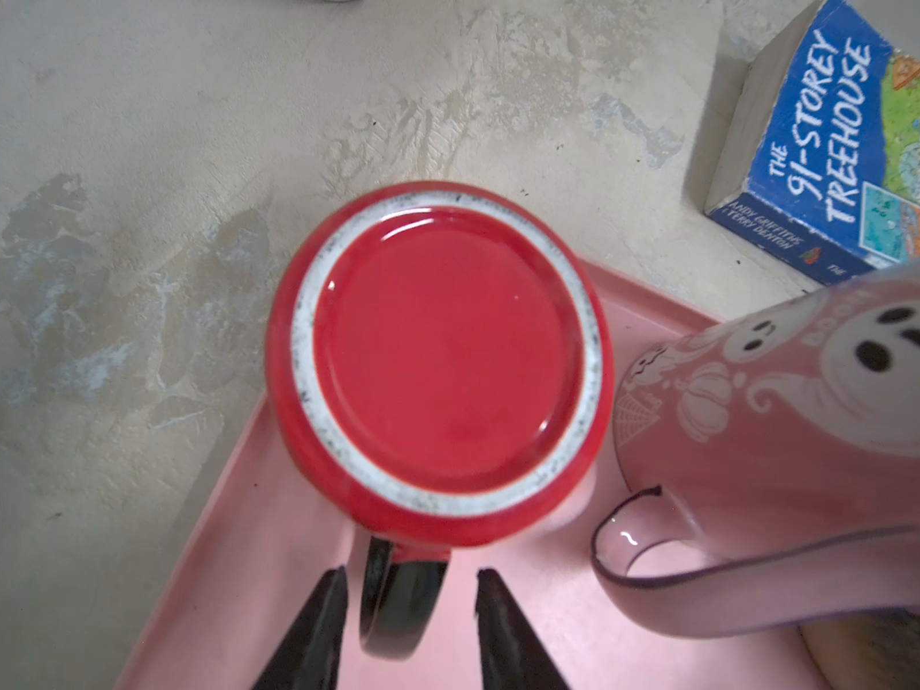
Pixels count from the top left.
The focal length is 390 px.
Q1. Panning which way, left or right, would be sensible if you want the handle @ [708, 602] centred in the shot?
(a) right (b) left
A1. a

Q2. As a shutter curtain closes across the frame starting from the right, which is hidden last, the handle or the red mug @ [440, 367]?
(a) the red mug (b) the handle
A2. a

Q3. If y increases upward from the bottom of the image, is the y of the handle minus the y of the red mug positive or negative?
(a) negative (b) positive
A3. a

